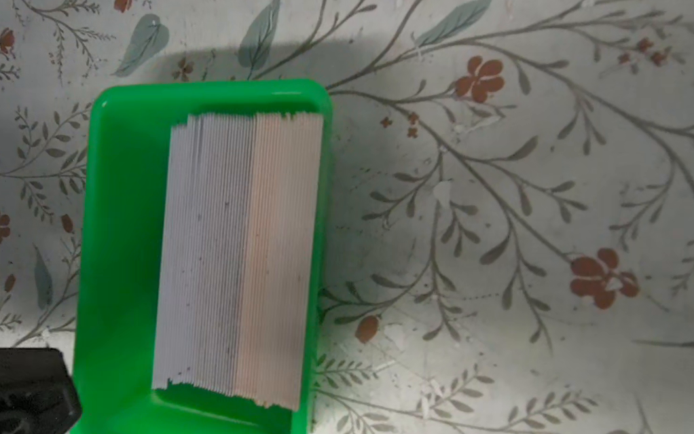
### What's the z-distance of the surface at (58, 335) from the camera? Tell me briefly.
Looking through the camera, the surface at (58, 335) is about 8.3 in away.

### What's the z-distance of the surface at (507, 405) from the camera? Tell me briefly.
Looking through the camera, the surface at (507, 405) is about 6.4 in away.

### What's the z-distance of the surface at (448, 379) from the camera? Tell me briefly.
Looking through the camera, the surface at (448, 379) is about 6.6 in away.

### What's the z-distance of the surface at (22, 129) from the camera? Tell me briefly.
Looking through the camera, the surface at (22, 129) is about 8.9 in away.

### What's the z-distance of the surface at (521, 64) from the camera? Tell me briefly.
Looking through the camera, the surface at (521, 64) is about 6.8 in away.

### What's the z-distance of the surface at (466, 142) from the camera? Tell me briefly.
Looking through the camera, the surface at (466, 142) is about 6.9 in away.

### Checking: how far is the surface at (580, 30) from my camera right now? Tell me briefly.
In this image, the depth of the surface at (580, 30) is roughly 6.7 in.

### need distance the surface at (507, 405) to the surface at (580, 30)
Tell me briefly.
Measured in 3D, the distance from the surface at (507, 405) to the surface at (580, 30) is 4.8 in.

